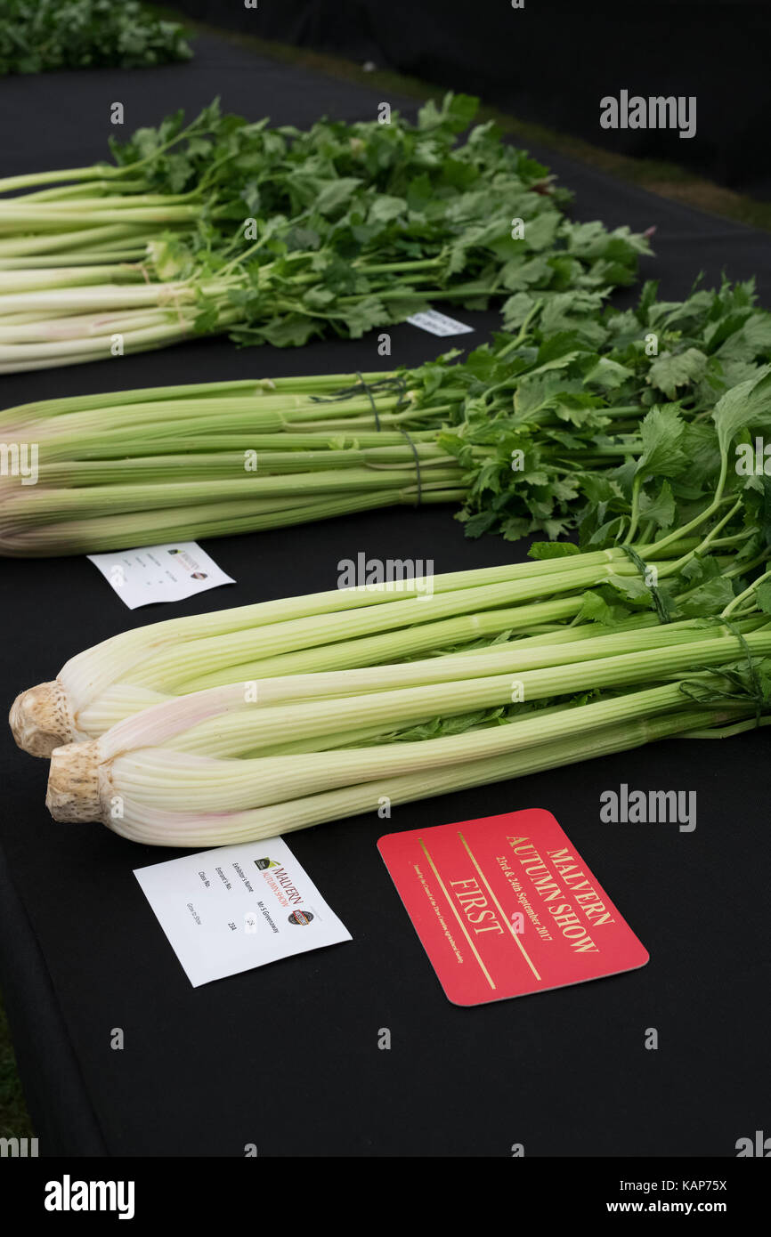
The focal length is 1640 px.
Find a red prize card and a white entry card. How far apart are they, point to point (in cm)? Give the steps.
Red prize card: at (507, 907), depth ≈ 94.6 cm
White entry card: at (238, 909), depth ≈ 93.1 cm
Gap across the image ≈ 15.3 cm
Depth gap = 94.6 − 93.1 = 1.5 cm
Total distance = √(gap across the image² + depth gap²) = √(15.3² + 1.5²) = 15.4 cm
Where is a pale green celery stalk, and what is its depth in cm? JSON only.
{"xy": [463, 663], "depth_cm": 102.2}
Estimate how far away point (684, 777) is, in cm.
106.6
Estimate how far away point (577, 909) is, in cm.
95.4
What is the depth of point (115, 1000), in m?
0.888
